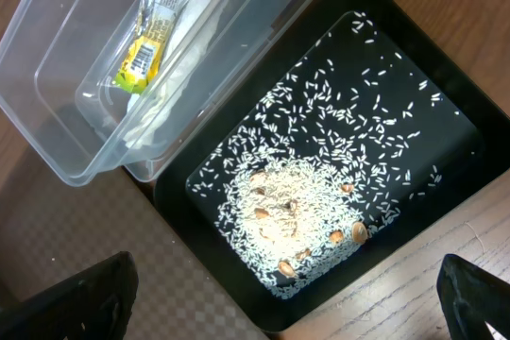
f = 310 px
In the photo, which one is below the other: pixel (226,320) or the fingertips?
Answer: pixel (226,320)
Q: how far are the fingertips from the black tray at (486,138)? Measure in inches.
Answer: ~9.1 inches
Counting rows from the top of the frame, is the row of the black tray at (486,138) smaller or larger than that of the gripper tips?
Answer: smaller
